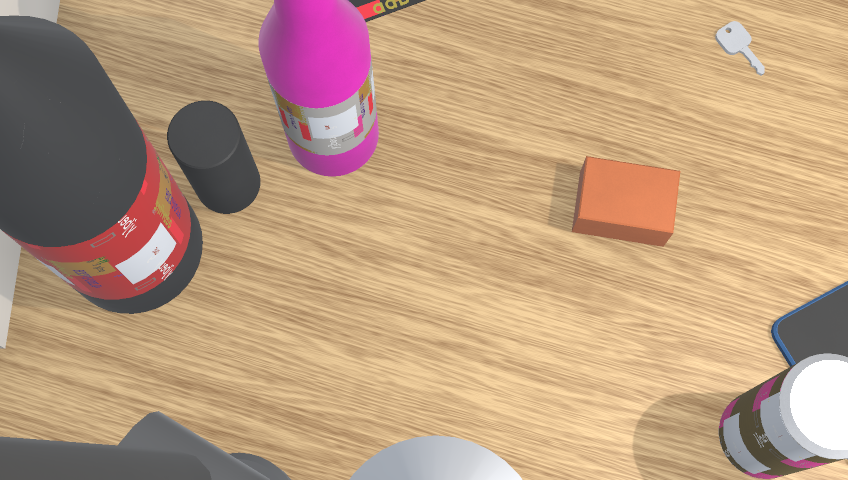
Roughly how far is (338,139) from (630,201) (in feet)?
0.600

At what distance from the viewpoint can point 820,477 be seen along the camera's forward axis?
701mm

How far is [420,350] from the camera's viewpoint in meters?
0.722

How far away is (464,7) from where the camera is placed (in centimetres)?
78.7

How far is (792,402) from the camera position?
579 millimetres

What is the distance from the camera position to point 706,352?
0.722 meters

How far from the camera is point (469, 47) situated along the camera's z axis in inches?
30.67

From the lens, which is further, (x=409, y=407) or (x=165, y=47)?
(x=165, y=47)

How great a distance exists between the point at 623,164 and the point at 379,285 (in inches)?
6.70

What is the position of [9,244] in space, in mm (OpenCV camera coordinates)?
(-254, 3, 711)

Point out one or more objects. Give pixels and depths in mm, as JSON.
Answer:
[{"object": "key", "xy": [738, 44], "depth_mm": 776}, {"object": "can", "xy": [790, 420], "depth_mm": 578}]

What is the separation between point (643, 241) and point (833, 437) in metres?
0.199

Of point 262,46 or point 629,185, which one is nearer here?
point 262,46

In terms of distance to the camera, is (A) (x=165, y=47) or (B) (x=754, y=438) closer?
(B) (x=754, y=438)

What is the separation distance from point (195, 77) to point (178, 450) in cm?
34.3

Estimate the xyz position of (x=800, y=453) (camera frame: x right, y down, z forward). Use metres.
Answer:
(0.191, 0.108, 0.589)

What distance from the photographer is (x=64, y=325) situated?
0.727 metres

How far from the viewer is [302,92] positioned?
0.623m
